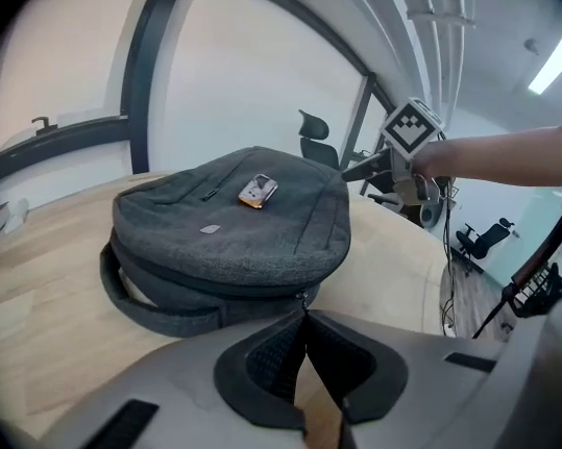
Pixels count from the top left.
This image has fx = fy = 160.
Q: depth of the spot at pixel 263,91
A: About 75.2 cm from the camera.
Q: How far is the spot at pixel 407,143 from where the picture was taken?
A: I'd say 15.8 cm.
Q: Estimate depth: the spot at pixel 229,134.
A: Estimated at 79.8 cm.
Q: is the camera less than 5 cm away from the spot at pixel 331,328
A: No.
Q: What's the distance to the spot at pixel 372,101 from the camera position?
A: Estimated at 126.8 cm.
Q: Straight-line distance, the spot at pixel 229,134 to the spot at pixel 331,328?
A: Approximately 96.1 cm.
